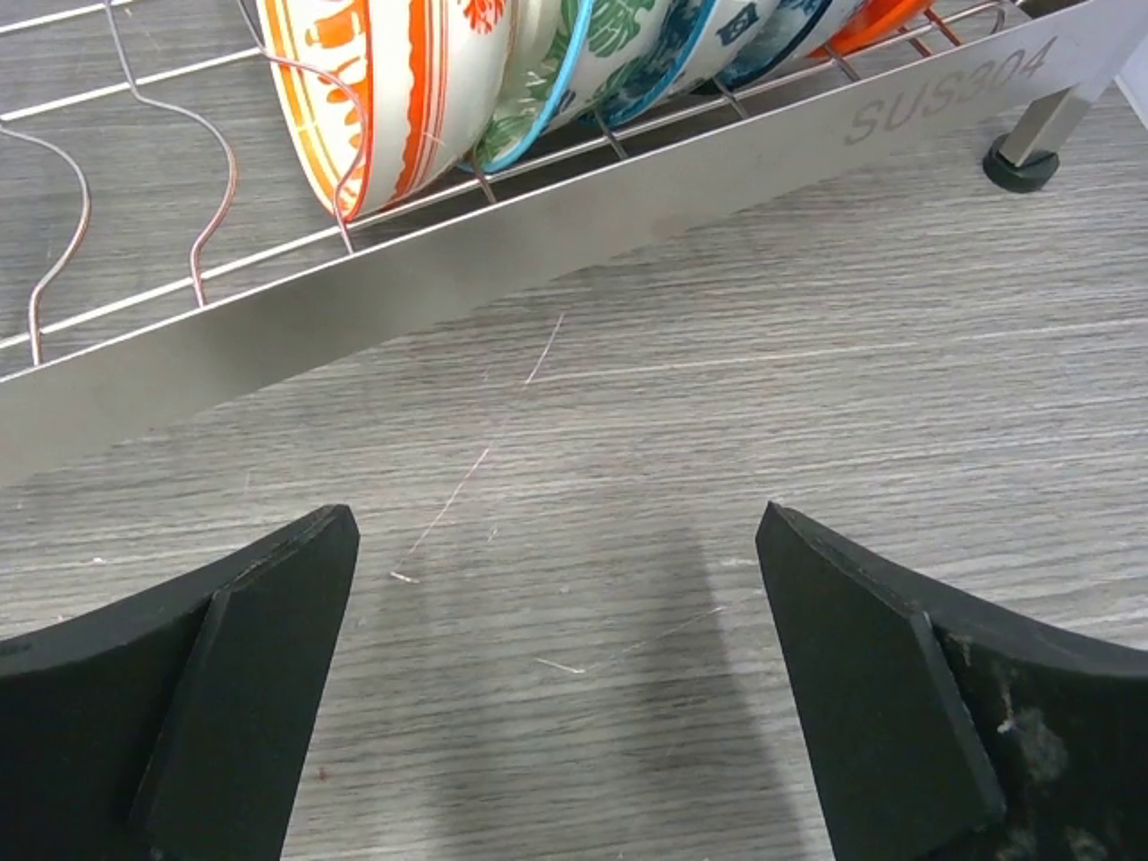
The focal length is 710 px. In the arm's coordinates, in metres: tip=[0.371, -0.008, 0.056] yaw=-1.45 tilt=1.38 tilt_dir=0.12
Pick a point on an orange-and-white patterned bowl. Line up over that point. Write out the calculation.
Orange-and-white patterned bowl: at (420, 61)
Where the gripper would land: (554, 585)
Error right in the picture ≈ -0.027 m
Error up in the picture ≈ 0.076 m
Picture right, in the arm's axes = (cos(yaw), sin(yaw)) = (cos(-1.45), sin(-1.45)) = (0.121, -0.993)
Picture up, in the arm's axes = (-sin(yaw), cos(yaw)) = (0.993, 0.121)
Move = error right · picture right + error up · picture up = -0.027 · (0.121, -0.993) + 0.076 · (0.993, 0.121) = (0.072, 0.036) m
New position = tip + move = (0.371, -0.008) + (0.072, 0.036) = (0.443, 0.028) m
Distance to move = √(0.072² + 0.036²) = 0.080 m
Already lined up (within 0.02 m)? 0.080 ≥ 0.02, so no
